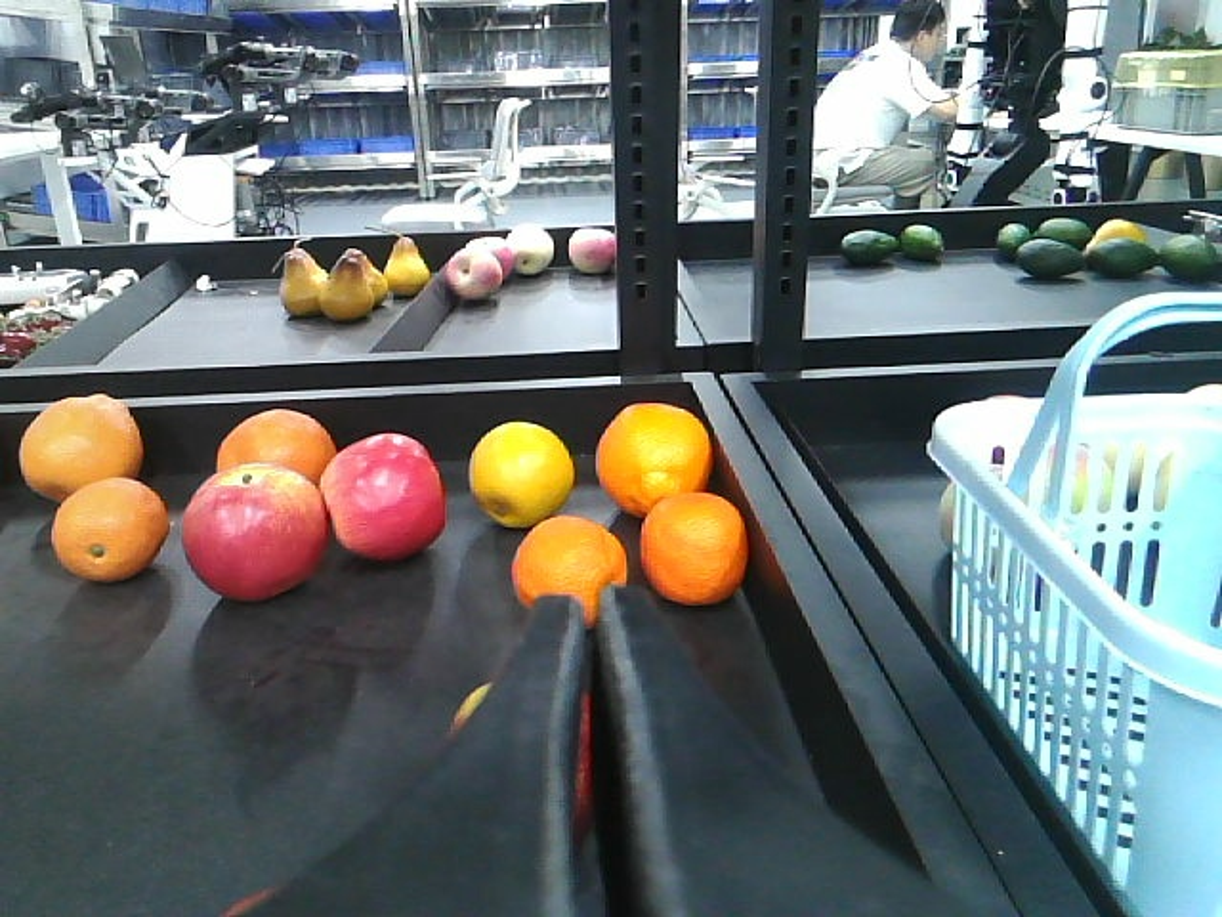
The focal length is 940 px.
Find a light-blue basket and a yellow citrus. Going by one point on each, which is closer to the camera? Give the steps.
Light-blue basket: at (1070, 575), depth ≈ 38.2 cm
Yellow citrus: at (520, 472), depth ≈ 71.6 cm
Compare the depths: 38.2 < 71.6
Answer: light-blue basket
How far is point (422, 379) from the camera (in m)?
0.970
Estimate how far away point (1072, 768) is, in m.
0.420
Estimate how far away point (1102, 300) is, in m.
1.310
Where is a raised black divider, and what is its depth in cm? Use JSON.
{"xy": [802, 575], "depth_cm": 54.5}
